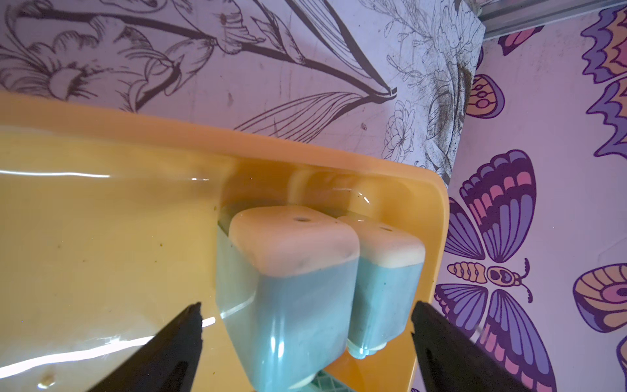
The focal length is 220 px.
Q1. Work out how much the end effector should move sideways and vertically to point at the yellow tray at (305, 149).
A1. 2 mm to the left, then 62 mm up

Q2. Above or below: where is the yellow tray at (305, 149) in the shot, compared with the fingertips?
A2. above

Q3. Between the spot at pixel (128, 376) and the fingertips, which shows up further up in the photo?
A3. the fingertips

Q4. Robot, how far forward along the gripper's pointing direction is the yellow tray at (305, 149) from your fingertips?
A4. 26 mm

